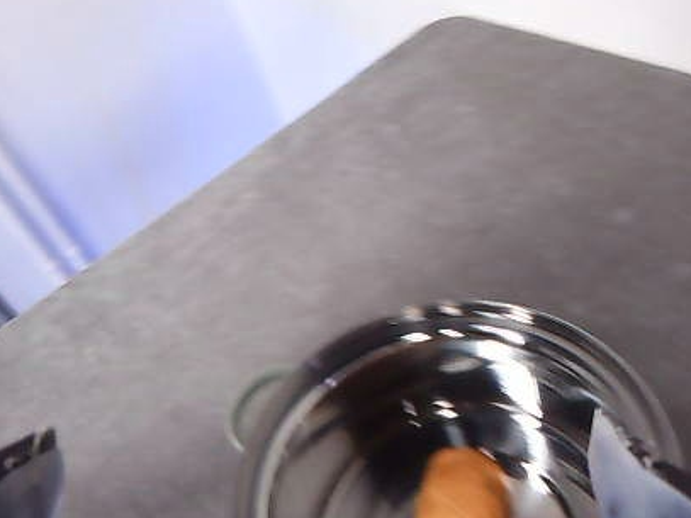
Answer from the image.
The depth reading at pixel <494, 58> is 933 mm.
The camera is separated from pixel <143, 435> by 670 mm.
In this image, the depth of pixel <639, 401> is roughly 393 mm.
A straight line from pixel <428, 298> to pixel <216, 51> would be 965 mm long.
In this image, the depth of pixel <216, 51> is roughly 1488 mm.
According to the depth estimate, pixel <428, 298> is 687 mm from the camera.
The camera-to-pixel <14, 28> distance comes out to 1286 mm.
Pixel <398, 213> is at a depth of 783 mm.
